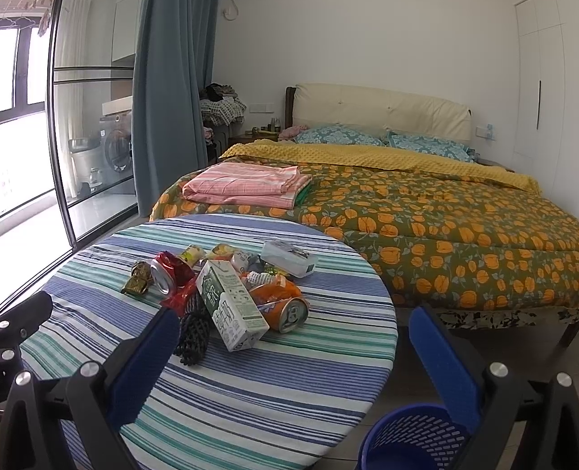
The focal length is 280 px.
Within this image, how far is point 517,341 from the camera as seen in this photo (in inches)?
31.35

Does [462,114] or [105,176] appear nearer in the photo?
[462,114]

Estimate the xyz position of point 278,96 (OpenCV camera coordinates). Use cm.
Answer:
(-11.6, -136.6, 247.8)

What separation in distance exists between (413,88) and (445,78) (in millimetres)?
353

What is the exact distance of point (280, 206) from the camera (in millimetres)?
757

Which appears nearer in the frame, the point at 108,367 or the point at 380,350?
the point at 108,367

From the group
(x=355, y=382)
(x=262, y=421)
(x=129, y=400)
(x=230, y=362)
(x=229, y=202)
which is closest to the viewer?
(x=129, y=400)

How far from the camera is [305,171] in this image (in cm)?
111.6

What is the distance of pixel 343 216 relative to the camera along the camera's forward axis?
71.7 cm

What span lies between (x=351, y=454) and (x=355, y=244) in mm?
566

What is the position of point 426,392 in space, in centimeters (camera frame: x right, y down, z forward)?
(42.9, 49.7, 68.9)

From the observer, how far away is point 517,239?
625mm

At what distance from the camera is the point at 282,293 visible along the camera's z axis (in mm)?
396

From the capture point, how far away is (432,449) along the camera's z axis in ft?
1.420

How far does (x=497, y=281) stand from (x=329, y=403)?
587 millimetres

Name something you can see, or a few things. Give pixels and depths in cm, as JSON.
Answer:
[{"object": "round bed", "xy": [451, 225], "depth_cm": 68.3}, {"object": "folded pink sheet", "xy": [243, 182], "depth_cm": 78.9}]

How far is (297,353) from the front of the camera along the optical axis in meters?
0.332

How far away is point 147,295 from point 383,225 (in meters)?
0.573
